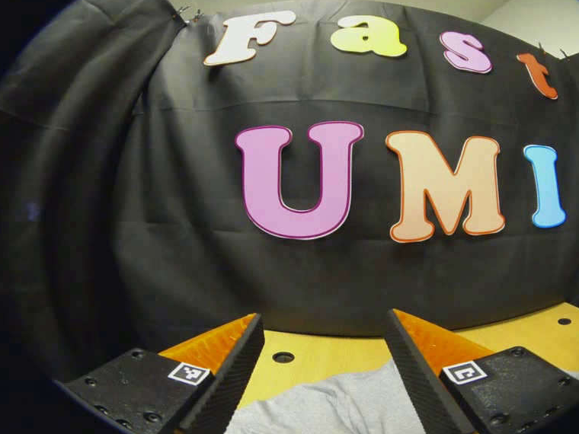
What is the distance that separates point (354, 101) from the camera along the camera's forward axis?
519 mm

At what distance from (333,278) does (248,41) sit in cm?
81.9

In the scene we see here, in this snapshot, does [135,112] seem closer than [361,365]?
No

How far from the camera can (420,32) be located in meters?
0.469

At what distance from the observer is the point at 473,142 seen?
46.2cm

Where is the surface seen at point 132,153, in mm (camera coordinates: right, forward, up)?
(-470, 588, 200)

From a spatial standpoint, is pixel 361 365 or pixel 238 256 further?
pixel 238 256

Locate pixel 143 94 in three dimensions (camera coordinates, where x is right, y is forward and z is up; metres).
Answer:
(-0.488, 0.583, 0.425)

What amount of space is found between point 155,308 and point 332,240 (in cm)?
54.9

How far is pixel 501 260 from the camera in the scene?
0.448 meters

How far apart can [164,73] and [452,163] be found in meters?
0.903

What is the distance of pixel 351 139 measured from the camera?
51.9 centimetres

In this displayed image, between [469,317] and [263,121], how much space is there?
80.7 cm

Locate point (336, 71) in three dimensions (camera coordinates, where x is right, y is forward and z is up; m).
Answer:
(0.108, 0.524, 0.434)

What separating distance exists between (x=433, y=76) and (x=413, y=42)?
159 millimetres

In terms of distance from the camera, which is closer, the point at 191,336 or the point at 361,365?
the point at 361,365

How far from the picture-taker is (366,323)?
1.796ft

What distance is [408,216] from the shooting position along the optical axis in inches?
19.83

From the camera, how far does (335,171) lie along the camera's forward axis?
53.1 cm

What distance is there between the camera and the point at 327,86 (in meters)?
0.530

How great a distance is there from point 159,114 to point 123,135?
5.18 inches
